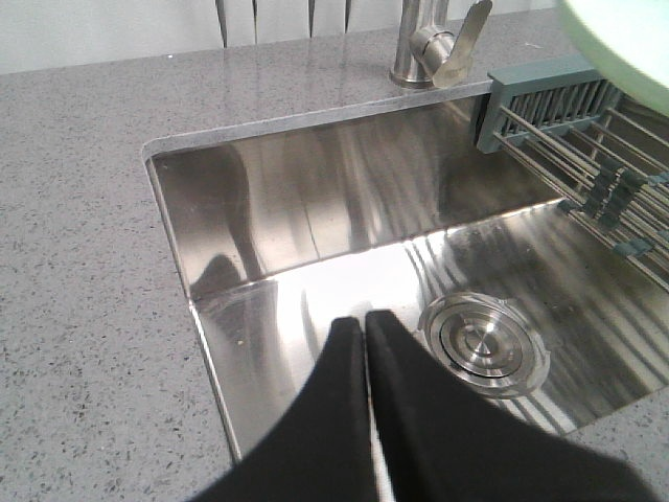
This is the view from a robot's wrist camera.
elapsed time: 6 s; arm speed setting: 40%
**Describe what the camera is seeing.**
The view looks down at a kitchen counter with a metal basin set into it and a tap at the back. A slatted rack sits over the right side, and part of a pale green rounded object shows in the top right corner. Dark gripper fingers reach in from the bottom edge.

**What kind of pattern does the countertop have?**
It is covered in small dark and light speckles.

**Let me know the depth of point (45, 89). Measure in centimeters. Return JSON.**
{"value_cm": 48.7}

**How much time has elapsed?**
The elapsed time is 6 seconds.

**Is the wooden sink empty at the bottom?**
The sink is metal, not wooden, and its bottom looks empty.

